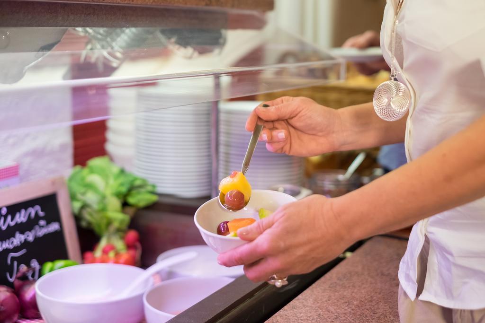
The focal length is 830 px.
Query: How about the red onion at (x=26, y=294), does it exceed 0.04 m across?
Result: yes
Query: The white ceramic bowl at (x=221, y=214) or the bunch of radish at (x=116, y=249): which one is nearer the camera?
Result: The white ceramic bowl is closest.
